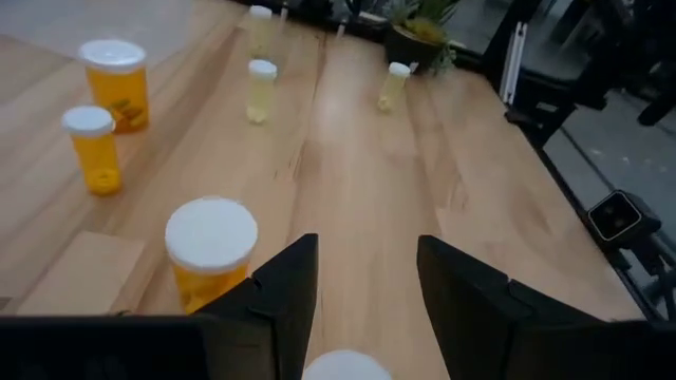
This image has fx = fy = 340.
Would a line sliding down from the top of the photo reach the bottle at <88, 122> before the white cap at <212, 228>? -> Yes
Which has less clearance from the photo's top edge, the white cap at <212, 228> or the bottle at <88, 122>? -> The bottle
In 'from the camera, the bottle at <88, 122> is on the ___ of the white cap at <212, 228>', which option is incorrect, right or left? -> Right
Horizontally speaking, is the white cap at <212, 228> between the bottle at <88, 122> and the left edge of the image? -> No
